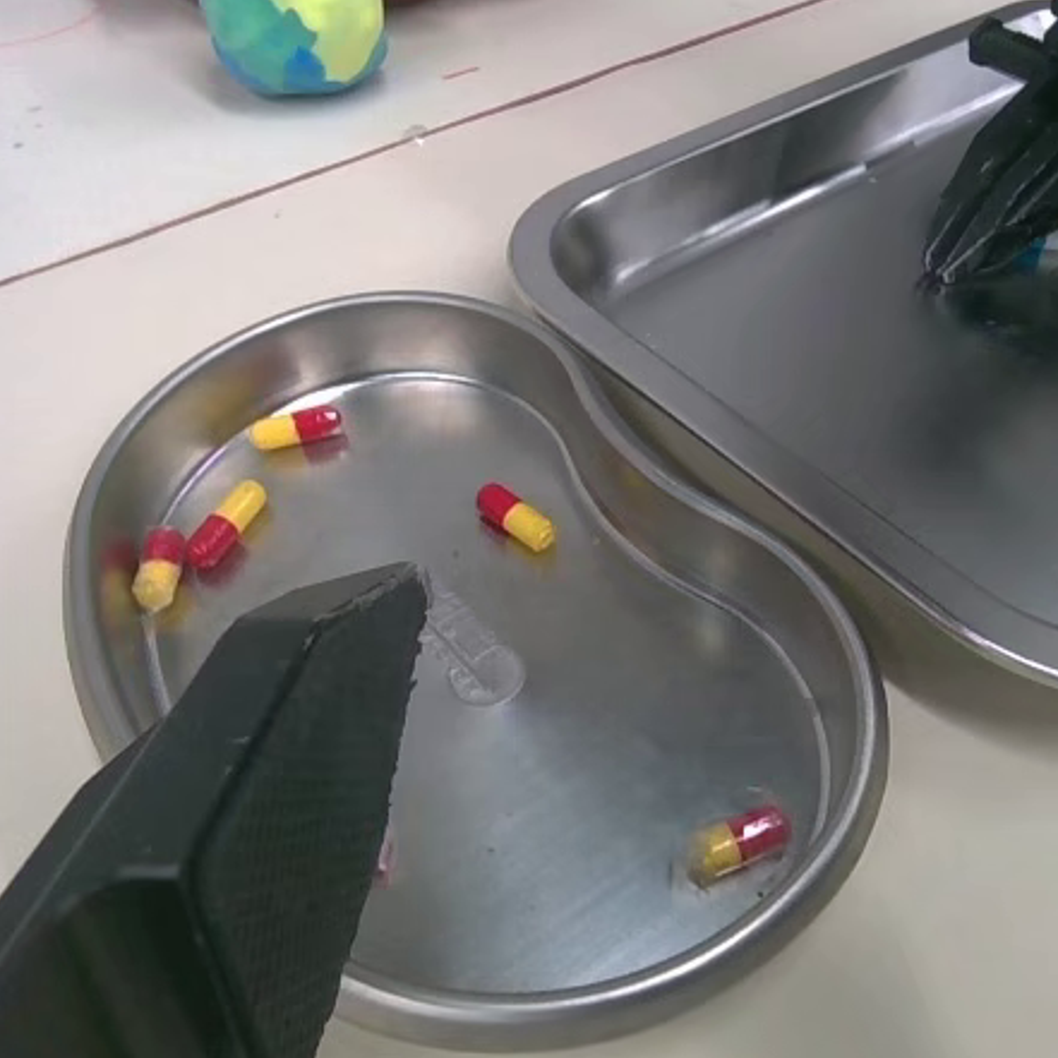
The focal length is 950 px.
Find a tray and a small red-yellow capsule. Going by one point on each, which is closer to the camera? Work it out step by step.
Tray: at (648, 680), depth ≈ 18.4 cm
Small red-yellow capsule: at (754, 836), depth ≈ 15.7 cm
Compare the depths: 15.7 < 18.4
Closer: small red-yellow capsule
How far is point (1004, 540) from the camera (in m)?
0.210
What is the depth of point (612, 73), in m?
0.363
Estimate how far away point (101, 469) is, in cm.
19.0
